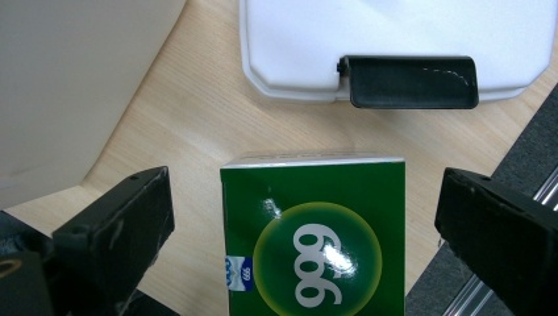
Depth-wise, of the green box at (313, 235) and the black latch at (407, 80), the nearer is the green box.
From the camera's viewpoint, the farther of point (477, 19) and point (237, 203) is point (477, 19).
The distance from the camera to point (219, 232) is 20.0 cm.
